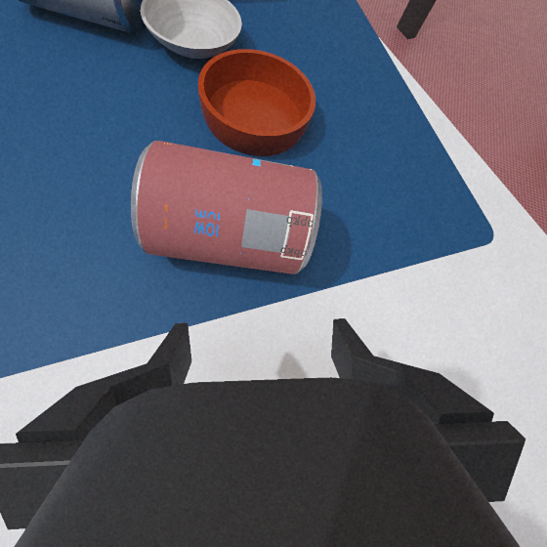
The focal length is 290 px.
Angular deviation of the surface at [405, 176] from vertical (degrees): 90
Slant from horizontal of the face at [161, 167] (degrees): 3
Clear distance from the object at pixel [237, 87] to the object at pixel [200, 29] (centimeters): 1.0
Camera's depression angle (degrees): 67
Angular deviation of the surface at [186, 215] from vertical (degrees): 48
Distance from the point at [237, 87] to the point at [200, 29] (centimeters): 8.8
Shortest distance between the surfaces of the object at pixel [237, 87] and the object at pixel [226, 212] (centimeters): 4.6
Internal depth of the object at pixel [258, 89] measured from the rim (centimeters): 2.5
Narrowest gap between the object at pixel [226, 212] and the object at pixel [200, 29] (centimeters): 13.6
